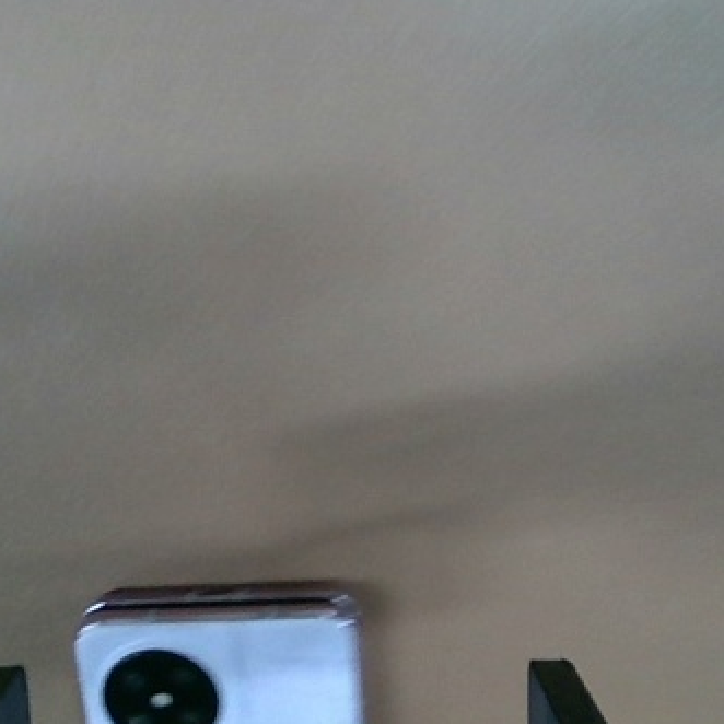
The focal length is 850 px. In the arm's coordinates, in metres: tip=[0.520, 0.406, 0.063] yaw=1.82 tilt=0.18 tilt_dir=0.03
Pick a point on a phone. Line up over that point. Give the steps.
Phone: pixel (222, 692)
Spot straight below the gripper: (302, 519)
Gap right in the picture: about -0.021 m
Gap up in the picture: about -0.041 m
Picture right, in the arm's axes = (cos(yaw), sin(yaw)) = (cos(1.82), sin(1.82)) = (-0.247, 0.969)
Picture up, in the arm's axes = (-sin(yaw), cos(yaw)) = (-0.969, -0.247)
Move = gap right * picture right + gap up * picture up = -0.021 * (-0.247, 0.969) + (-0.041) * (-0.969, -0.247) = (0.045, -0.010) m
Goal = tip + move = (0.520, 0.406) + (0.045, -0.010) = (0.565, 0.396) m
Distance to move = sqrt(0.045^2 + (-0.010)^2) = 0.046 m
Already lined up (within 0.02 m)? 0.046 >= 0.02, so no
